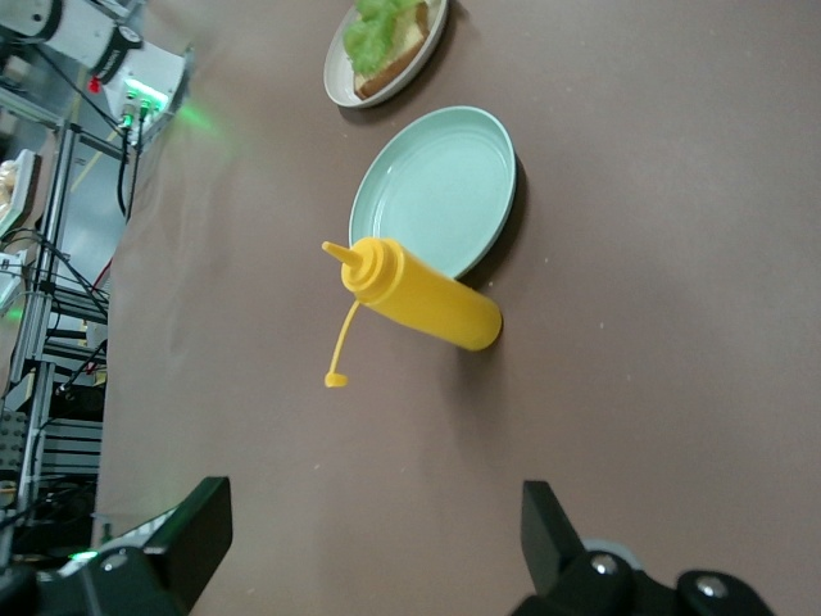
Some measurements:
Along the approach vector, what's the offset from the TCP to the yellow squeeze bottle?
1) 246 millimetres
2) 146 millimetres
Answer:
2) 146 millimetres
In the approach direction, what's the distance between the fingertips and the plate at pixel x=434, y=193?
1) 102 millimetres
2) 357 millimetres
3) 155 millimetres
4) 235 millimetres
Answer:
2) 357 millimetres
How far laterally do the gripper fingers have to travel to be aligned with the plate at pixel x=434, y=193?
1) right: 35 millimetres
2) left: 35 millimetres
Answer:
1) right: 35 millimetres
In the hand cam, gripper up or down to aim squarely at the plate at pixel x=434, y=193?
1) up
2) down
Answer:
1) up
